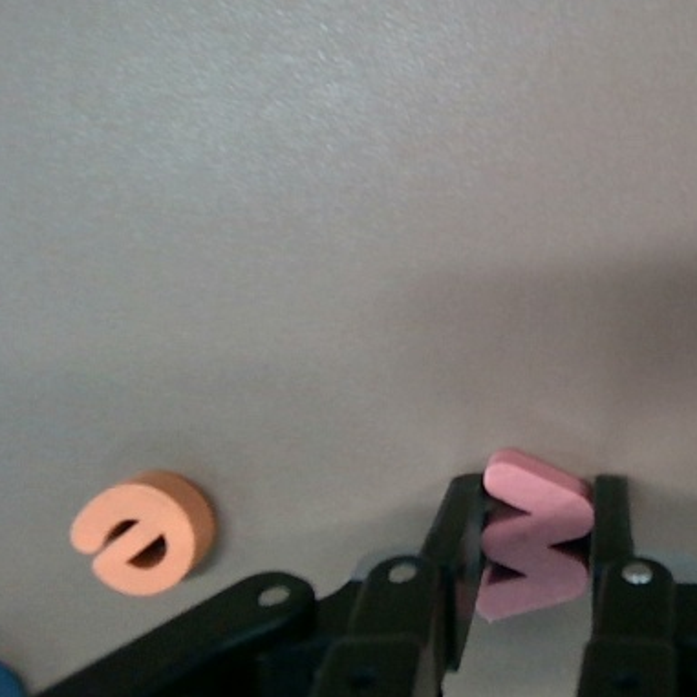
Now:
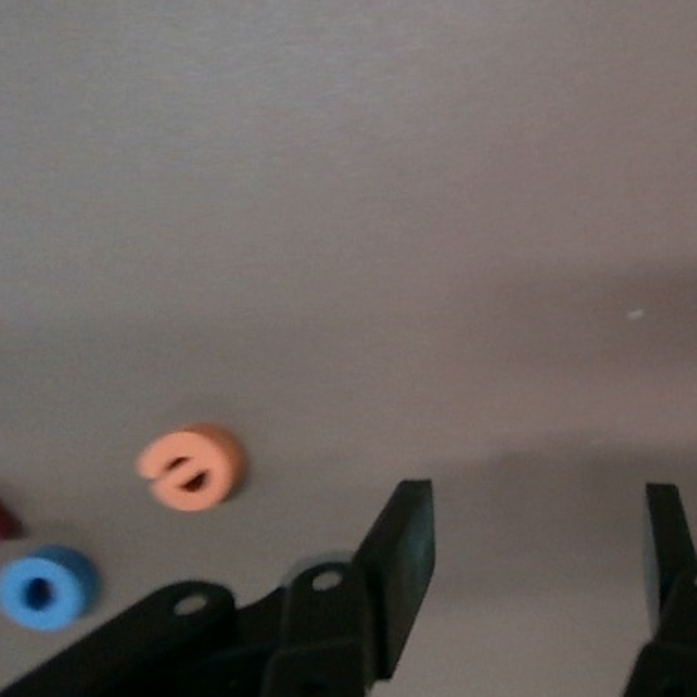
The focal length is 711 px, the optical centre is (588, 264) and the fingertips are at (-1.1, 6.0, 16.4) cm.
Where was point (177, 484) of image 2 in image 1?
[125, 558]
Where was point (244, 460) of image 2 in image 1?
[214, 520]
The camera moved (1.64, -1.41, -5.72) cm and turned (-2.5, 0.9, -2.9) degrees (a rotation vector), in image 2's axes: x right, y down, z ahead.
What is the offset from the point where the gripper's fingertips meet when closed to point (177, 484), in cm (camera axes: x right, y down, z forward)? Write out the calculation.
In image 1: (125, 558)
Lens distortion: small
With the camera's turn undone = (125, 558) rotated by (2.5, -0.9, 2.9) degrees = (103, 501)
Shift in x = 103 - 177 = -74 px
Pixels from centre = 103 - 588 = -485 px
Depth = (focal length * move right - pixels from centre * move ahead) / shift = (711 * 1.64 - (-485) * (-5.72)) / (-74) = (1166.04 - 2774.2) / (-74) = -1608.16 / (-74) = 21.7 cm
Right of the camera ≈ -12.7 cm
Down from the camera ≈ 6.8 cm
From the fingertips = (right, down, depth) - fingertips = (-12.7, 6.8, 21.7) - (-1.1, 6.0, 16.4) = (-11.6, 0.8, 5.3) cm
Is that point where the fingertips would close? no
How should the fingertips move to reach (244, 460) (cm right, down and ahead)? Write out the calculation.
In image 1: (214, 520)
Lens distortion: small
With the camera's turn undone = (214, 520) rotated by (2.5, -0.9, 2.9) degrees = (193, 468)
Shift in x = 193 - 244 = -51 px
Pixels from centre = 193 - 588 = -395 px
Depth = (focal length * move right - pixels from centre * move ahead) / shift = (711 * 1.64 - (-395) * (-5.72)) / (-51) = (1166.04 - 2259.4) / (-51) = -1093.36 / (-51) = 21.4 cm
Right of the camera ≈ -10.5 cm
Down from the camera ≈ 6.0 cm
From the fingertips = (right, down, depth) - fingertips = (-10.5, 6.0, 21.4) - (-1.1, 6.0, 16.4) = (-9.4, 0.0, 5.0) cm
Is that point where the fingertips would close? no
